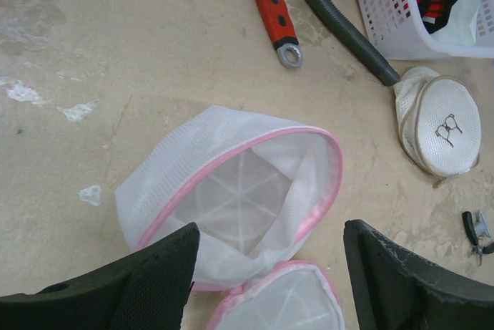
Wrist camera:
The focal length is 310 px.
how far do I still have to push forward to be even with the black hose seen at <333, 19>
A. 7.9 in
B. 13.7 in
B
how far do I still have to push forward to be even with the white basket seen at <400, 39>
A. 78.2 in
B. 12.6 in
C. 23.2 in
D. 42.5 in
B
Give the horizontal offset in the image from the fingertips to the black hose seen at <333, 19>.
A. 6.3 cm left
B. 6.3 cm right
B
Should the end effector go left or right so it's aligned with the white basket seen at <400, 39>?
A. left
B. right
B
